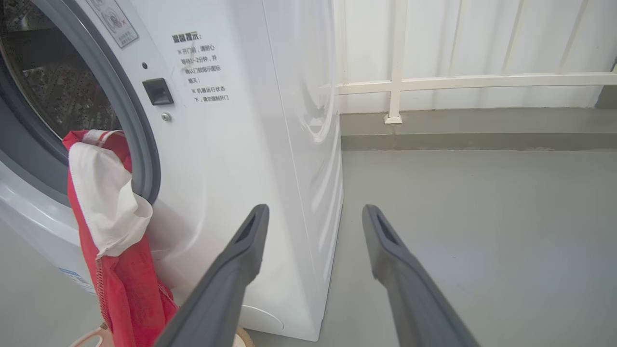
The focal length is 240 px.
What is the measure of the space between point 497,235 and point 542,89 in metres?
0.75

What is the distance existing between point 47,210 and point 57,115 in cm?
16.3

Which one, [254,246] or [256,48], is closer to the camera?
[254,246]

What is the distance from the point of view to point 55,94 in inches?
15.69

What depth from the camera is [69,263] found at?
44.3cm

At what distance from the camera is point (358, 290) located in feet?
1.59

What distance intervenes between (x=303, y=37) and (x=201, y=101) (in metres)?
0.16

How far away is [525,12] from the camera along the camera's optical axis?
0.71 meters

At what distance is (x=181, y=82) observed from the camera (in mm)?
168

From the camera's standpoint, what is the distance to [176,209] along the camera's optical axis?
28.8cm

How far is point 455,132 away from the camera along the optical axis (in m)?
0.84

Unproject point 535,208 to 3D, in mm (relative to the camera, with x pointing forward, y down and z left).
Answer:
(593, 89, -594)

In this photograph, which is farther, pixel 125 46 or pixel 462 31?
pixel 462 31

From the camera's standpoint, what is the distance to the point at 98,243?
0.27m

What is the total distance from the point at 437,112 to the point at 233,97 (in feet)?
3.44

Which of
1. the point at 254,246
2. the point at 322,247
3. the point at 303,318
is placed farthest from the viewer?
the point at 322,247

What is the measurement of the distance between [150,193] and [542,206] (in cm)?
86.5

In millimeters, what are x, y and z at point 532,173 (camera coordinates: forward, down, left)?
(702, -2, -693)

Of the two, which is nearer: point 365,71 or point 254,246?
point 254,246

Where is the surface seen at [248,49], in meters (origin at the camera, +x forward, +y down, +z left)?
(0.156, -0.083, 0.039)

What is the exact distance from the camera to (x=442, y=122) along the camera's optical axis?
0.92m

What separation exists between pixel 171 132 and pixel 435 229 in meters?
0.60

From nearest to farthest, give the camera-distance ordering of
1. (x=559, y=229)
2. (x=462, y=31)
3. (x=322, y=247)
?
(x=322, y=247) < (x=559, y=229) < (x=462, y=31)
